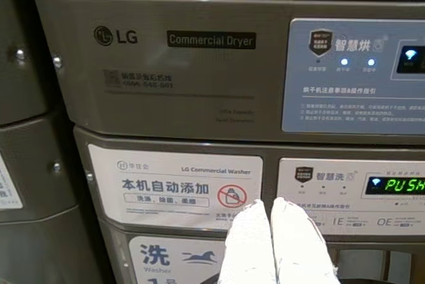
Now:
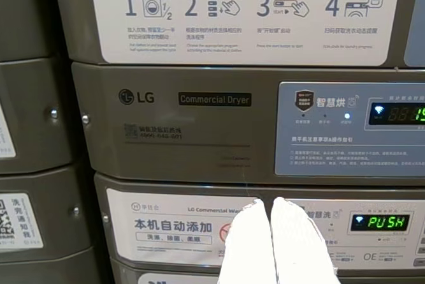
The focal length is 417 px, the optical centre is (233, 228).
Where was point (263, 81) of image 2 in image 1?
[270, 17]
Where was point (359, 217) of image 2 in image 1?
[376, 179]
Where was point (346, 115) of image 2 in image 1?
[371, 61]
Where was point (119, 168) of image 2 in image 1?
[101, 121]
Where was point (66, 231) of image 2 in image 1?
[47, 190]
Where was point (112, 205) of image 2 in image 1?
[96, 163]
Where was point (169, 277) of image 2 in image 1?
[163, 240]
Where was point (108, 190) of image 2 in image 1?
[90, 146]
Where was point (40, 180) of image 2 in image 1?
[11, 134]
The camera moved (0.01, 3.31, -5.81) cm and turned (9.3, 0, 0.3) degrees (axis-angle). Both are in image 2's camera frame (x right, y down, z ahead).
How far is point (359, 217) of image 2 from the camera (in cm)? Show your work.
In image 1: (376, 179)
Lens distortion: small
Without the rotation = (376, 179) rotated by (-9.3, 0, -0.3) degrees = (375, 246)
Parallax in y = 246 - 217 = 29 px
Pixels from centre = 246 - 228 = 18 px
Depth = (focal length * move down - pixels from centre * move ahead) / parallax = (417 * 3.31 - 18 * (-5.81)) / 29 = (1380.27 - (-104.58)) / 29 = 1484.85 / 29 = 51.2 cm
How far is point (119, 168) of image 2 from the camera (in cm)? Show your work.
In image 1: (101, 121)
Lens distortion: small
Without the rotation = (101, 121) rotated by (-9.3, 0, -0.3) degrees = (104, 192)
Parallax in y = 192 - 168 = 24 px
Pixels from centre = 192 - 228 = -36 px
Depth = (focal length * move down - pixels from centre * move ahead) / parallax = (417 * 3.31 - (-36) * (-5.81)) / 24 = (1380.27 - 209.16) / 24 = 1171.11 / 24 = 48.8 cm
